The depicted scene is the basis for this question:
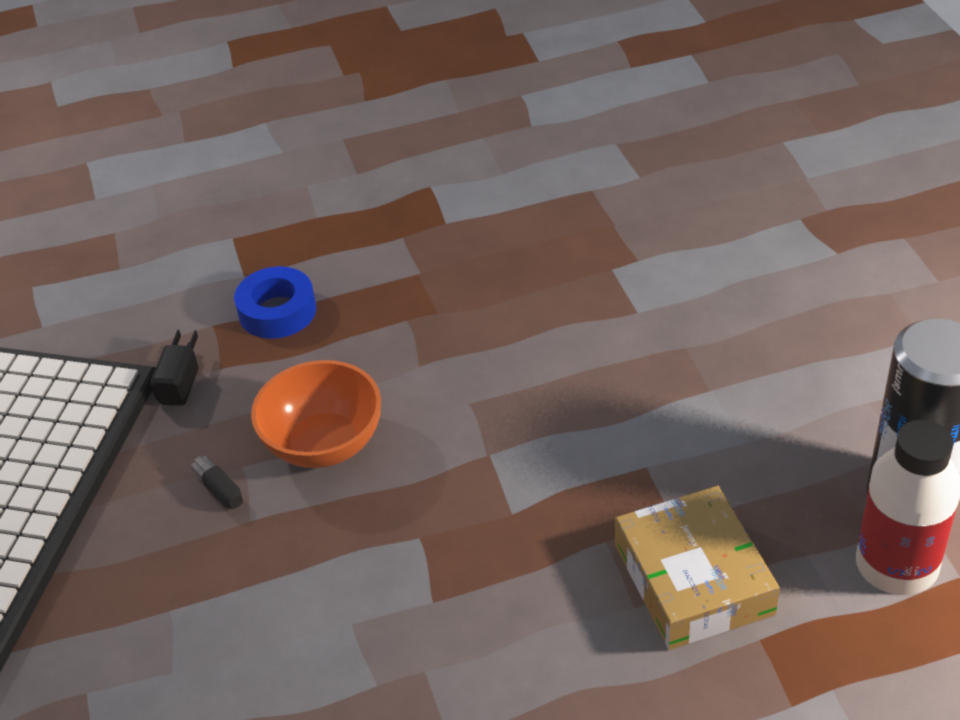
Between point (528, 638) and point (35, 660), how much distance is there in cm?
29.5

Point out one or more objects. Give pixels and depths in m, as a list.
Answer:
- charger [175, 372]: 0.985 m
- box [695, 567]: 0.838 m

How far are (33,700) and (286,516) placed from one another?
189 millimetres

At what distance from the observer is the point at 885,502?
804mm

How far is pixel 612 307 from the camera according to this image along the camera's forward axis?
1.04 meters

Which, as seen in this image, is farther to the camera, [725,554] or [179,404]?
[179,404]

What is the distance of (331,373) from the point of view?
975 mm

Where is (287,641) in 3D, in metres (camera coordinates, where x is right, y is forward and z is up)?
(-0.115, 0.855, -0.168)

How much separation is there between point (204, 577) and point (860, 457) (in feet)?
1.40

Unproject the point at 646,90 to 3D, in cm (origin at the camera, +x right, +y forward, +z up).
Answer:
(14.3, 123.1, 23.2)

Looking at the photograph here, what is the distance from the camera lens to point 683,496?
0.88 metres

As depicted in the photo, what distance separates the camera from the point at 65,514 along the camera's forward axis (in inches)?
36.14

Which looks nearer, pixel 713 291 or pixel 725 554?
pixel 725 554

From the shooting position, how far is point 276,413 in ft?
3.17

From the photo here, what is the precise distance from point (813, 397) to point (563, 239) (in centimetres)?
24.0

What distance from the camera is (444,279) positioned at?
3.527 feet

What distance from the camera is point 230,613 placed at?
0.87 metres

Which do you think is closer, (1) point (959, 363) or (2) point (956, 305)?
(1) point (959, 363)
